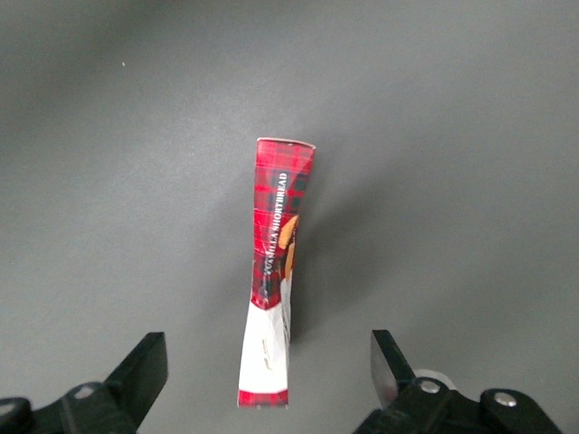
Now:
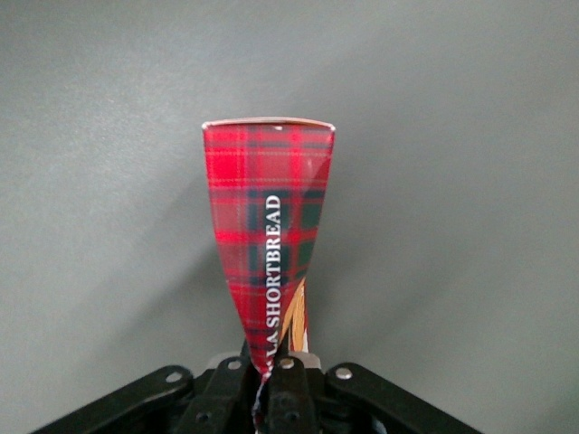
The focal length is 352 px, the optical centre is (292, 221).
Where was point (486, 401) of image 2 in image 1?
[492, 366]
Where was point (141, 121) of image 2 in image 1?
[232, 140]
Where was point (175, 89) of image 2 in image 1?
[254, 119]
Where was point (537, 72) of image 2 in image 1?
[531, 96]
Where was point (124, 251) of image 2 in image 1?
[217, 226]
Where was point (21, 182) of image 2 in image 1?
[159, 179]
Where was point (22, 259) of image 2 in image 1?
[157, 228]
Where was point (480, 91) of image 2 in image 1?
[480, 113]
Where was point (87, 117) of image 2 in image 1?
[199, 138]
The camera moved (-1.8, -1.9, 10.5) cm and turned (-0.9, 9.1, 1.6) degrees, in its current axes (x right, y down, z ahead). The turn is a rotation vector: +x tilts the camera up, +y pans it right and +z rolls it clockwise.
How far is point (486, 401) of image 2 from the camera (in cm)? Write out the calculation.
In image 1: (492, 366)
Lens distortion: small
Corrected for the turn = (492, 366) rotated by (0.9, -9.1, -1.6) degrees = (426, 345)
Disparity in x = 426 - 486 = -60 px
Pixels from centre = 426 - 292 = 134 px
Depth = (focal length · move right - pixels from centre · move ahead) / disparity = (352 · (-1.8) - 134 · 10.5) / (-60) = (-633.6 - 1407) / (-60) = -2040.6 / (-60) = 34.0 cm
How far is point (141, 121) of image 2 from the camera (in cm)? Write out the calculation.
In image 1: (232, 140)
Lens distortion: small
Corrected for the turn = (232, 140) rotated by (0.9, -9.1, -1.6) degrees = (170, 133)
Disparity in x = 170 - 141 = 29 px
Pixels from centre = 170 - 292 = -122 px
Depth = (focal length · move right - pixels from centre · move ahead) / disparity = (352 · (-1.8) - (-122) · 10.5) / 29 = (-633.6 - (-1281)) / 29 = 647.4 / 29 = 22.3 cm
